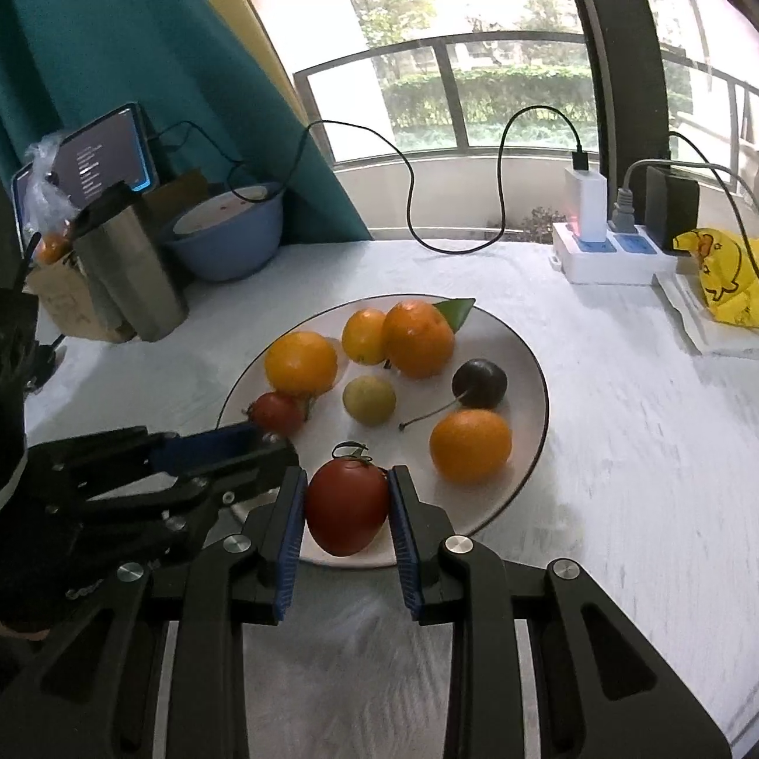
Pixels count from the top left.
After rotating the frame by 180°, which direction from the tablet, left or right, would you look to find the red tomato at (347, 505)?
left
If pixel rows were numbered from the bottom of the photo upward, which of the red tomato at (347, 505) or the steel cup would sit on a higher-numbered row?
the steel cup
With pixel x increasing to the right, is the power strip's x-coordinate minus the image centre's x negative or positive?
positive
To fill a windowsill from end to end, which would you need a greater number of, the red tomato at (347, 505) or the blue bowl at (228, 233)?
the red tomato
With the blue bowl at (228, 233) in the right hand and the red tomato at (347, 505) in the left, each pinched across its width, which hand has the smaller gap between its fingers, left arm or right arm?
left arm
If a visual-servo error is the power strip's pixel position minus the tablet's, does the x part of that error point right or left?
right
